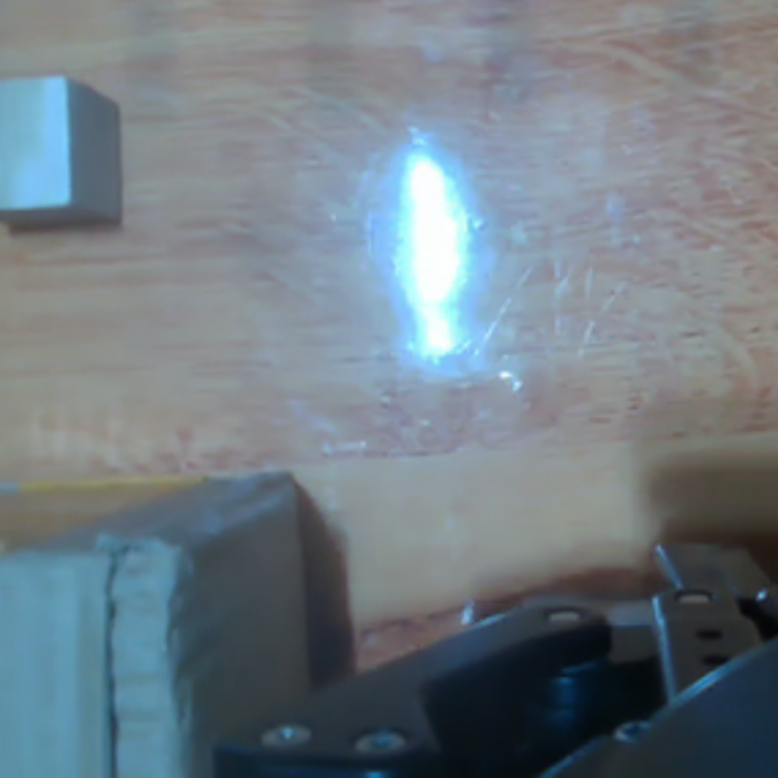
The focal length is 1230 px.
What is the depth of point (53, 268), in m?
0.31
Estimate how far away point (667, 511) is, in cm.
30.1
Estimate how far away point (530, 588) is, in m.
0.30
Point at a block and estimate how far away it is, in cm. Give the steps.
Position in the image: (34, 126)
Edges: (32, 80), (38, 225)
Span in the image = sqrt((38 - 32)^2 + (225 - 80)^2) = 145 px
Physical span: about 3.3 cm
Depth = focal length * physical span / span in the image = 1230 * 3.3 / 145 = 28.0 cm
